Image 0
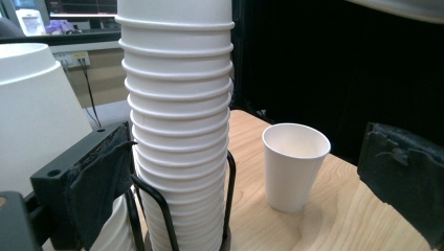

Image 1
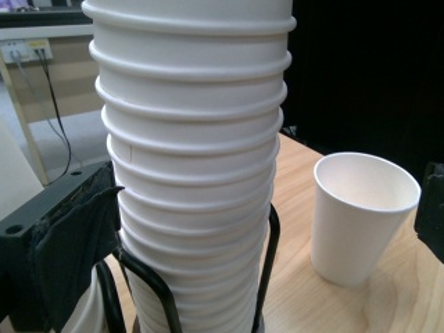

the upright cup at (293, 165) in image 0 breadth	0.07 m
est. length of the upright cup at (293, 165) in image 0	0.13 m
